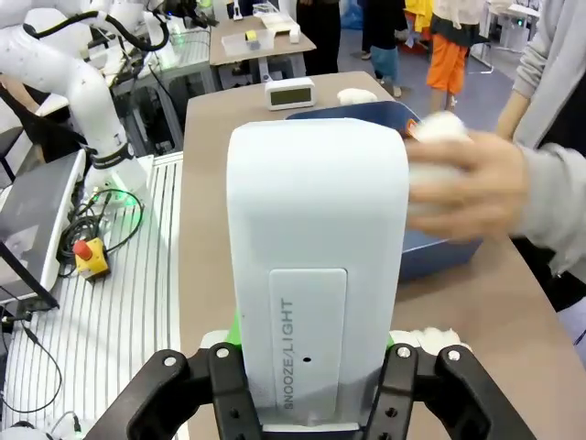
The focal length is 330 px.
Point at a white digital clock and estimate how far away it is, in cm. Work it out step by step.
Location: (296, 92)
Endpoints: (288, 78), (292, 108)
Apparent span = √((292 - 288)² + (108 - 78)²) = 30 px
Actual span ≈ 8.1 cm
Depth = focal length × actual span / apparent span = 330 × 8.1 / 30 = 89.1 cm
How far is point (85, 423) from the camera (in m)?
0.472
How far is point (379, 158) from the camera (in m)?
0.076
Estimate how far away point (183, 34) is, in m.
2.161
